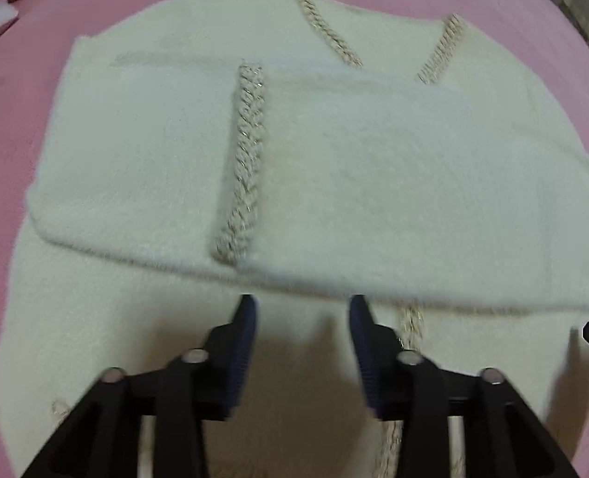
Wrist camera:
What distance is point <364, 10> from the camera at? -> around 24.1 cm
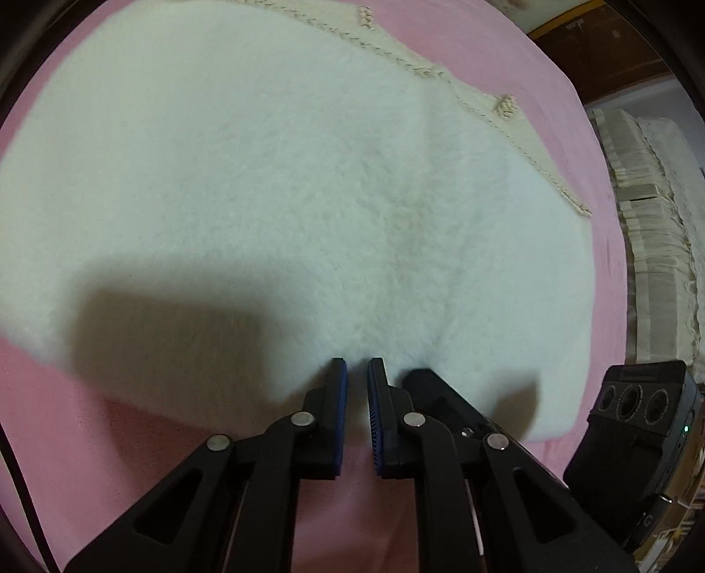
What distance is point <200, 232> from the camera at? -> around 11.6 cm
